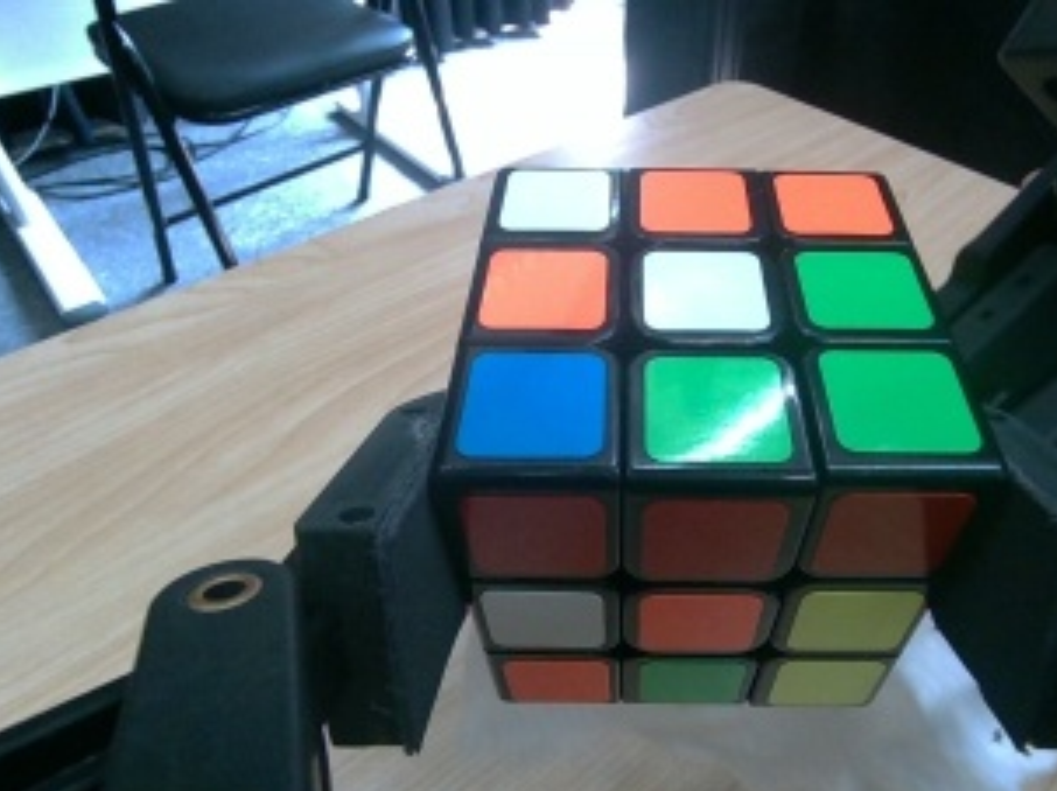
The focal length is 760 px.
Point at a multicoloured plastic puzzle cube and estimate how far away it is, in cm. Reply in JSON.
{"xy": [719, 467], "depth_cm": 6.7}
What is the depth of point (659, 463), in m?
0.067
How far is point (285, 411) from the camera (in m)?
0.320
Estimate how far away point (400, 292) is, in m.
0.381
